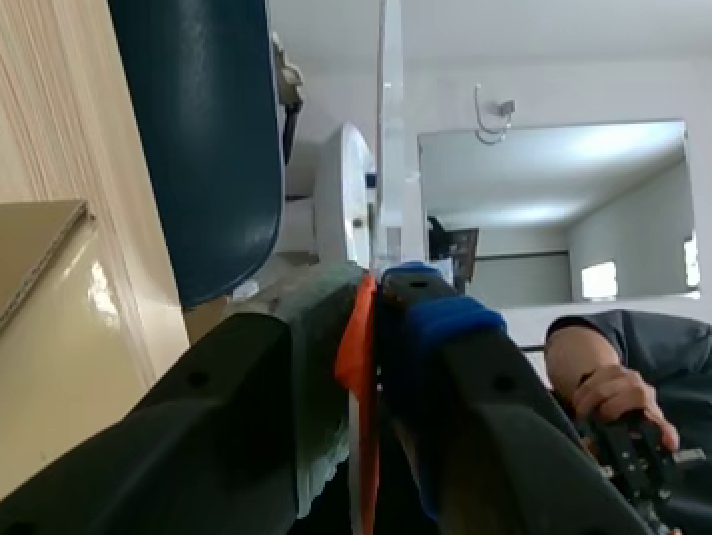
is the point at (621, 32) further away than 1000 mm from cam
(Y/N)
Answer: Y
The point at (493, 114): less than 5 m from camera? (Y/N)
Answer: Y
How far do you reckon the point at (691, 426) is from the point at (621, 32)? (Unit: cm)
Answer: The direct distance between the point at (691, 426) and the point at (621, 32) works out to 168.2 cm.
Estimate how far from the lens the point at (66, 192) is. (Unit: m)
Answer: The z-distance from the camera to the point at (66, 192) is 0.403 m.
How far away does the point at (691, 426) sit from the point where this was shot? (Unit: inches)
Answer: In camera coordinates, the point at (691, 426) has a depth of 38.6 in.
